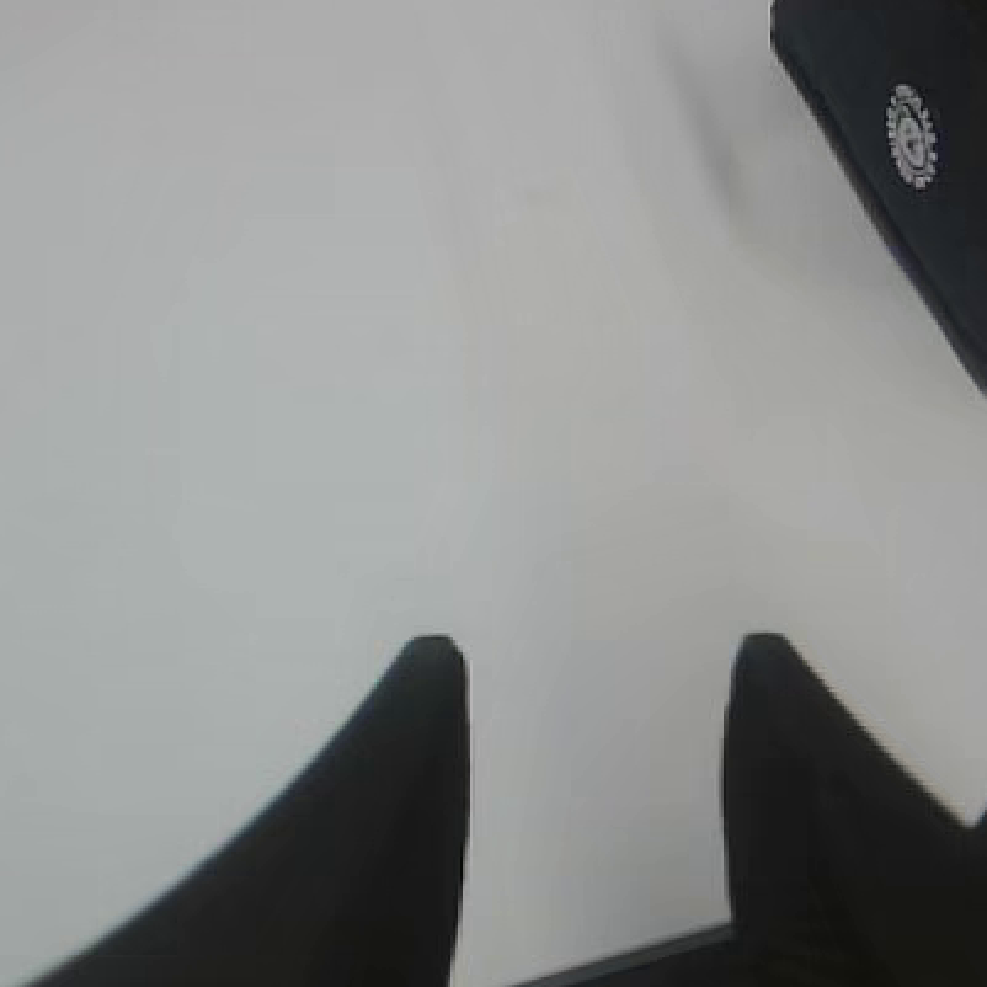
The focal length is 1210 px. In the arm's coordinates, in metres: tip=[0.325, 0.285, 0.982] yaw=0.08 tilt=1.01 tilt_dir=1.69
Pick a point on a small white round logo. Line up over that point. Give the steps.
Small white round logo: pixel (916, 134)
Spot straight below the gripper: below the image
Error right in the image: about 0.104 m
Error up in the image: about 0.281 m
Image right, in the arm's axes = (cos(yaw), sin(yaw)) = (cos(0.08), sin(0.08)) = (0.997, 0.080)
Image up, in the arm's axes = (-sin(yaw), cos(yaw)) = (-0.080, 0.997)
Move = error right * image right + error up * image up = 0.104 * (0.997, 0.080) + 0.281 * (-0.080, 0.997) = (0.081, 0.288) m
Target = tip + move = (0.325, 0.285) + (0.081, 0.288) = (0.406, 0.573) m
Length of the move = sqrt(0.081^2 + 0.288^2) = 0.299 m
Lined up to begin with (within 0.02 m)? 0.299 >= 0.02, so no
